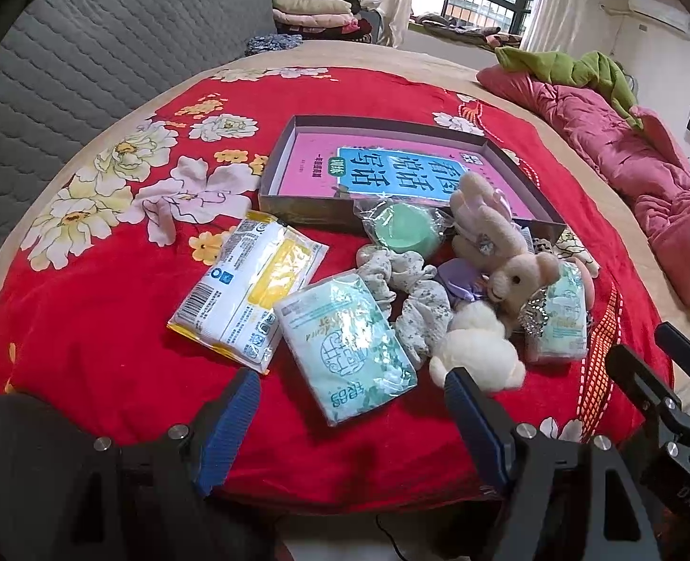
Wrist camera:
How far is the point at (412, 108) from me, looking through this camera?
Answer:
Around 490 millimetres.
Estimate the camera's range to the point at (244, 322).
Answer:
The point at (244, 322) sits about 173 millimetres away.
Could you tell me how far apart the point at (412, 108) and the point at (377, 471) really are?
Answer:
~579 millimetres
Which would the camera see as farther away: the point at (377, 471) or the point at (227, 209)?
Answer:
The point at (227, 209), it's more distant.
